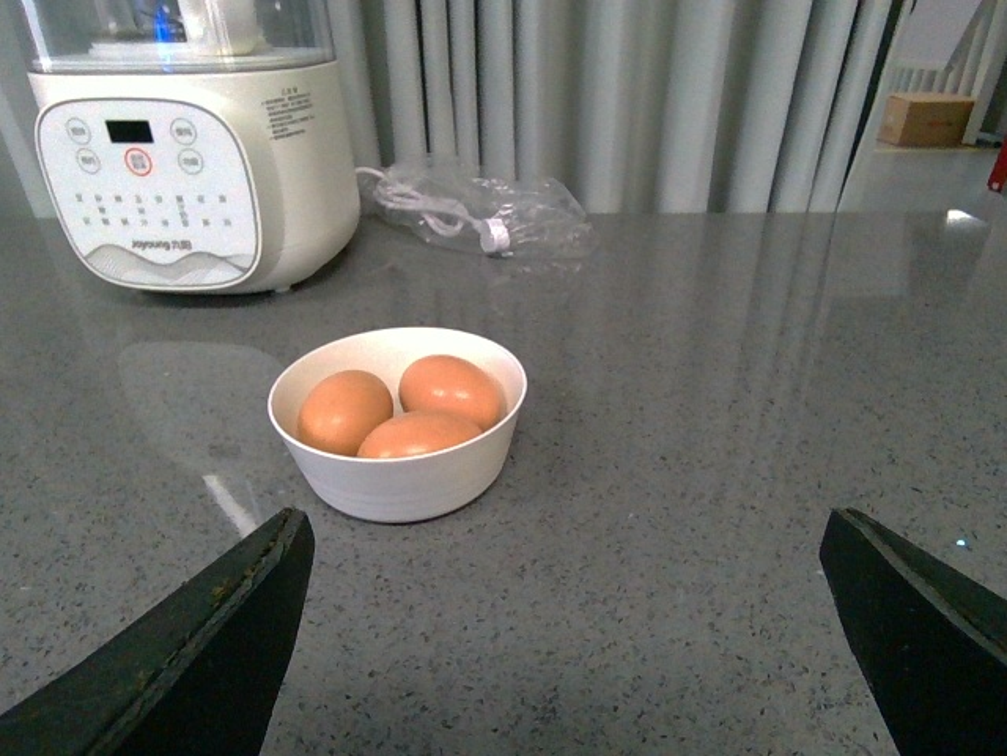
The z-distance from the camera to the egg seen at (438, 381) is 0.307 metres.
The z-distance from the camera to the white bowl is 0.255 metres.
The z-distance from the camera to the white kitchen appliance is 0.407 metres.
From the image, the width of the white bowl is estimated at 0.104 metres.
